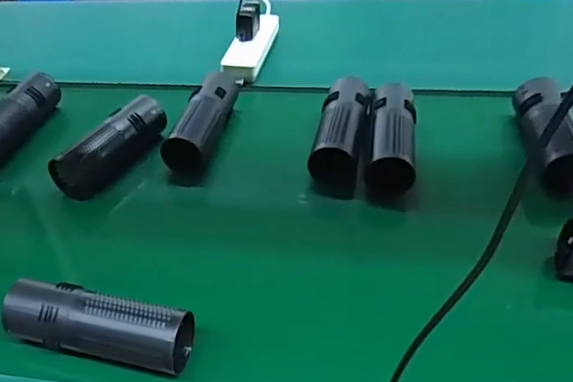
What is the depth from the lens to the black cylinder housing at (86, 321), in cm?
46.6
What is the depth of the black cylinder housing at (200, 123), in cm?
69.8
